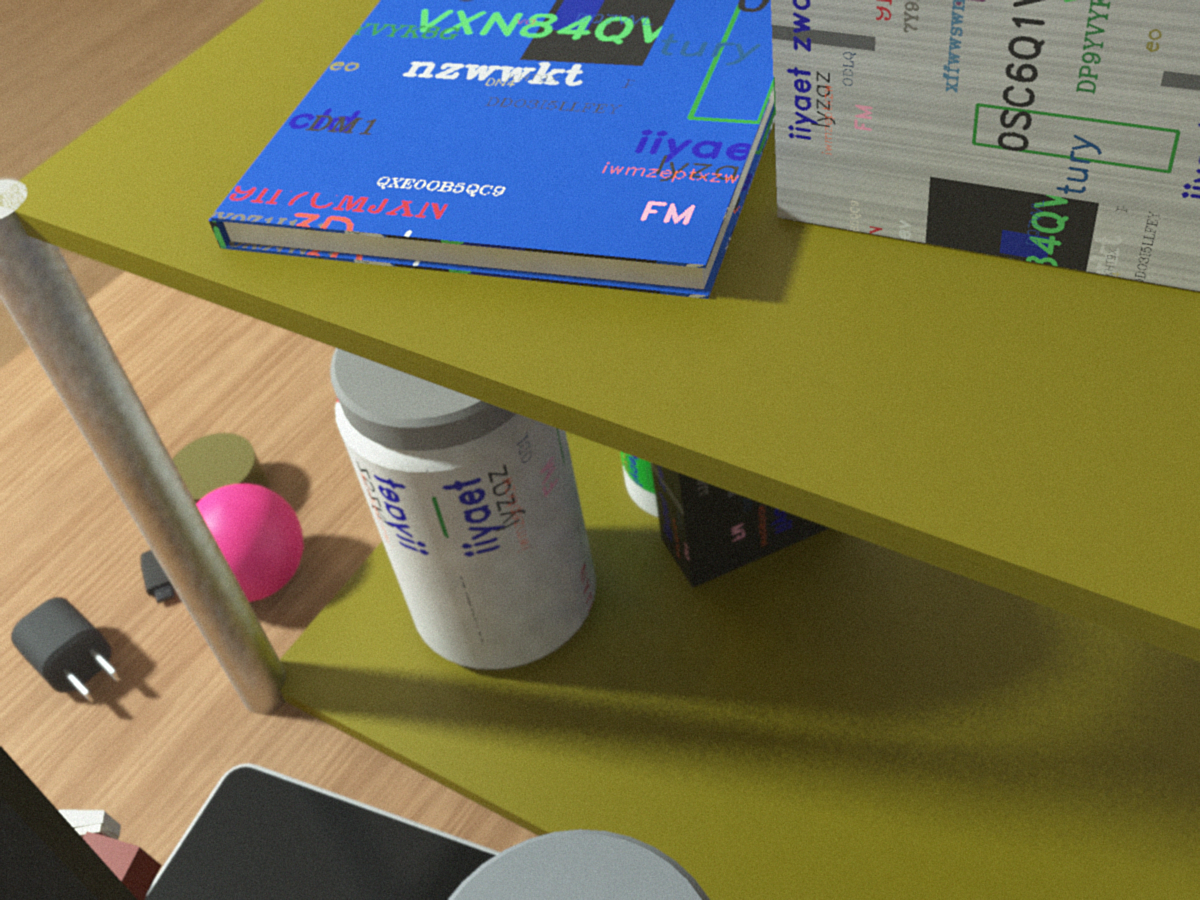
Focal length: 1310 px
Behind the jar at (469, 514), at a greater camera distance, sits the plug at (62, 645), by 8.8 centimeters.
Weighing the ball at (255, 536) against the surface at (1175, 754) for camera distance, the nearer is the surface at (1175, 754).
The picture puts the surface at (513, 669) at a depth of 51.8 centimeters.
